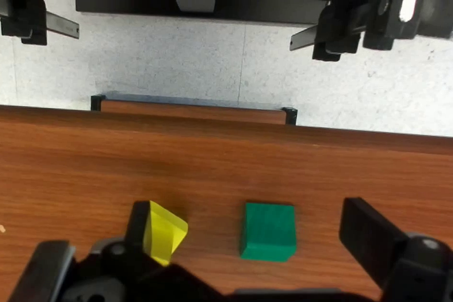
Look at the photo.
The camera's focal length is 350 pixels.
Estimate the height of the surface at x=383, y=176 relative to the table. 0.00 m
